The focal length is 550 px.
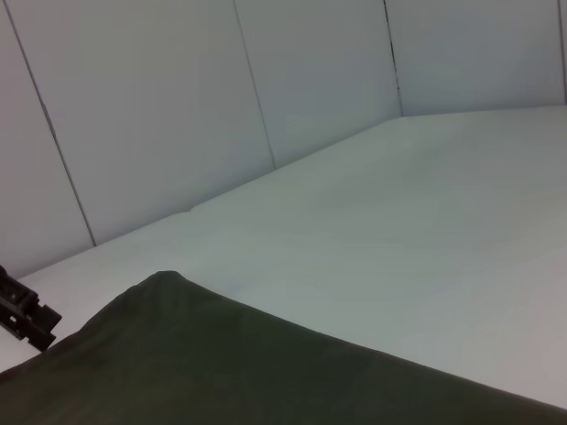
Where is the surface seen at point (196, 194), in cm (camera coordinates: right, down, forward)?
(-16.0, -3.3, 102.1)

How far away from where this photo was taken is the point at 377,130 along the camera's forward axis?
1231 mm

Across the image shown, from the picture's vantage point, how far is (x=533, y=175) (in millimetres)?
718

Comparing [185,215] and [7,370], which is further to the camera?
[185,215]

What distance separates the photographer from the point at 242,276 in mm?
634

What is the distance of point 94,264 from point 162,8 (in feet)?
1.46

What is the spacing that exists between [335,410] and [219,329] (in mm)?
182

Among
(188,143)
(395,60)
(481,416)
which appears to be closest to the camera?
(481,416)

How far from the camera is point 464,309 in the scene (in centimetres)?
45.0

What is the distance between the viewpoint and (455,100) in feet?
3.93

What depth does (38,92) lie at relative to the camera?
83.6 centimetres

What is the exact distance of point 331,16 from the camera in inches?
46.38

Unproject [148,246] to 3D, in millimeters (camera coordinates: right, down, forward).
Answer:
(-199, 51, 826)

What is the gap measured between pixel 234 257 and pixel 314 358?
11.34 inches

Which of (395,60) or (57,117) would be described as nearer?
(57,117)

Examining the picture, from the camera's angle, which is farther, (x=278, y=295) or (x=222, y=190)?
(x=222, y=190)

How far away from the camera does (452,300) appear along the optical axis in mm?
468

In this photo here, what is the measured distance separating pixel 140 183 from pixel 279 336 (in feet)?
1.82

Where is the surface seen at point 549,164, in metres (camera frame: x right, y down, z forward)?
(0.355, -0.064, 0.744)

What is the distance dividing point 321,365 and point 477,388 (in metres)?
0.12

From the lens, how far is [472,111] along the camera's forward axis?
46.20 inches

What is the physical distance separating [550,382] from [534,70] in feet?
2.77

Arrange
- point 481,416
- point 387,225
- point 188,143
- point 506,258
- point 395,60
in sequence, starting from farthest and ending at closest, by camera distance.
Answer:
point 395,60
point 188,143
point 387,225
point 506,258
point 481,416
